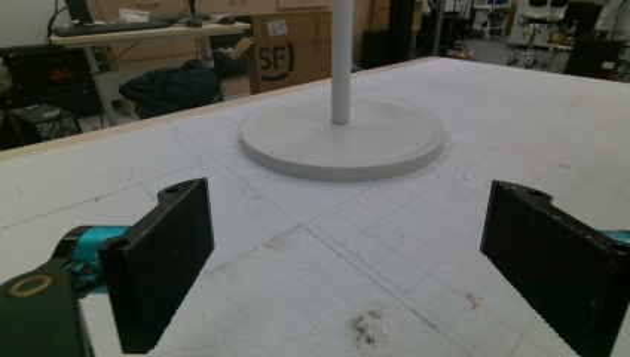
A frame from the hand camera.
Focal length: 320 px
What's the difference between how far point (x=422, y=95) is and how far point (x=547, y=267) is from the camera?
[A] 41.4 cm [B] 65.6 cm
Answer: A
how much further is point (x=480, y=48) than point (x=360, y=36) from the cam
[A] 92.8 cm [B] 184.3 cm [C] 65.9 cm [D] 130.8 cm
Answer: C
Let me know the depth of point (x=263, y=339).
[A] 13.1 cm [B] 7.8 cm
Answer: A
